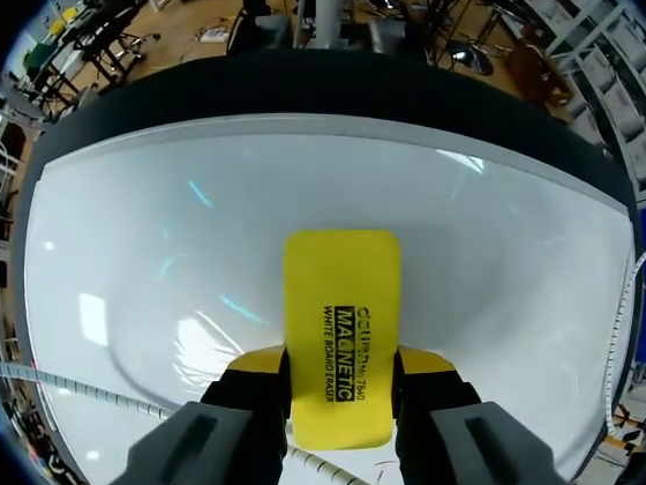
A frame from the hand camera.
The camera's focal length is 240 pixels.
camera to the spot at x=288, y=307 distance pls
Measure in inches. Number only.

3.5

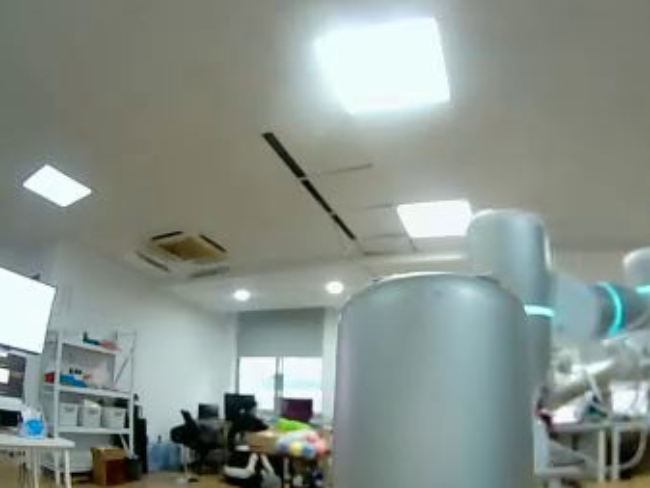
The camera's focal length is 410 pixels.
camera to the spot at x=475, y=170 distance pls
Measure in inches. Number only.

109.1

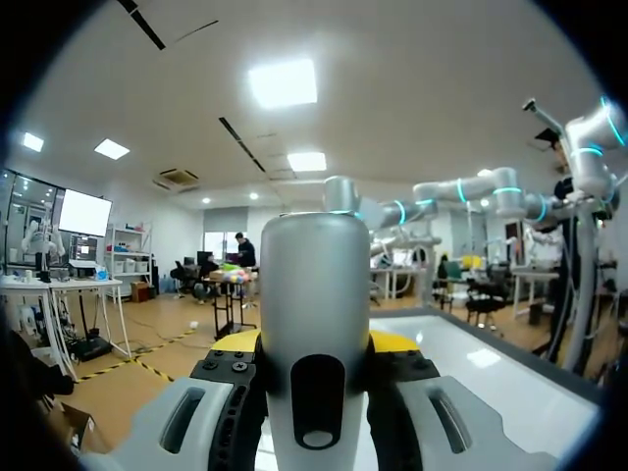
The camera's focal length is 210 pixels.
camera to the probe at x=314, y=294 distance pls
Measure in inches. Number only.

2.9

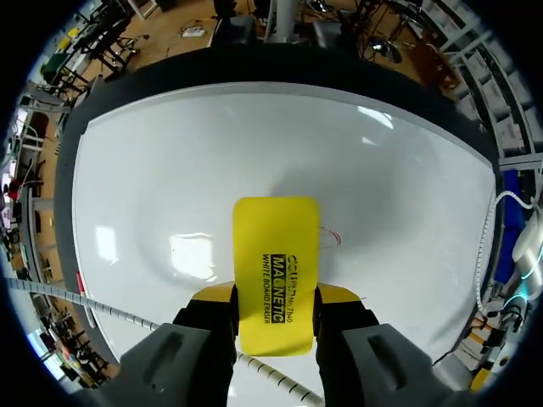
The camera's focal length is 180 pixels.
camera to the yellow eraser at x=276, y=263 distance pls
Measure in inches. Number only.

3.4

